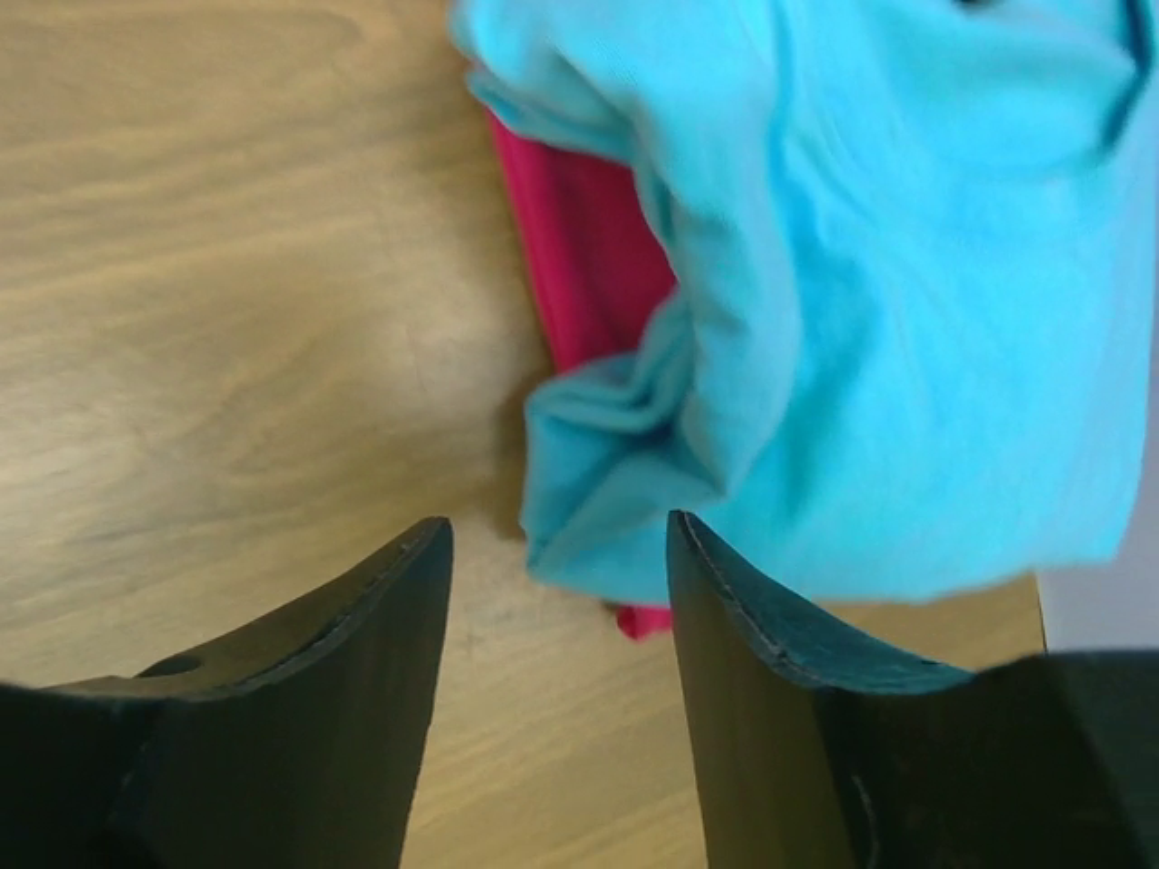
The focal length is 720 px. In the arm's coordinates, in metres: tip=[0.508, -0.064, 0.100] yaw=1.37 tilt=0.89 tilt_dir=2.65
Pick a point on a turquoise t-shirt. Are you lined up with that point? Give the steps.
Turquoise t-shirt: pixel (888, 379)
Where the gripper would land if lowered vertically: (493, 499)
Error right in the picture ~ 0.090 m
Error up in the picture ~ 0.033 m
Picture right, in the arm's axes = (cos(yaw), sin(yaw)) = (cos(1.37), sin(1.37)) = (0.199, 0.980)
Picture up, in the arm's axes = (-sin(yaw), cos(yaw)) = (-0.980, 0.199)
Move = error right * picture right + error up * picture up = 0.090 * (0.199, 0.980) + 0.033 * (-0.980, 0.199) = (-0.014, 0.095) m
Goal = tip + move = (0.508, -0.064) + (-0.014, 0.095) = (0.494, 0.031) m
Length of the move = sqrt((-0.014)**2 + 0.095**2) = 0.096 m
Lined up (within 0.02 m)? 0.096 >= 0.02, so no
